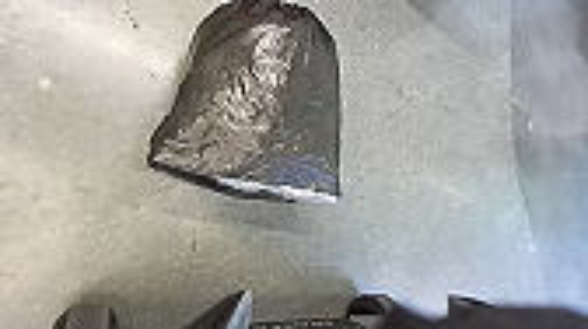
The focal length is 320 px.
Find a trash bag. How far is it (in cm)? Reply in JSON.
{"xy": [246, 138], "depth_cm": 47.8}
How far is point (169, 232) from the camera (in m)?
0.590
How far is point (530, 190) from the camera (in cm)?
129.3
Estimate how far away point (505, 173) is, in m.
1.197
